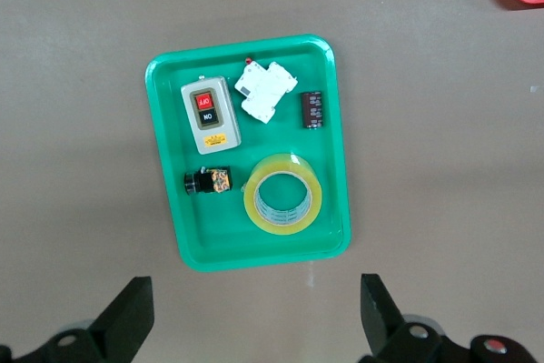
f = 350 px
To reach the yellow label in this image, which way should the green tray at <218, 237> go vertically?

up

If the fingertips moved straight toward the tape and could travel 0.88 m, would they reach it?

Yes

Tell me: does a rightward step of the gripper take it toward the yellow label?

No

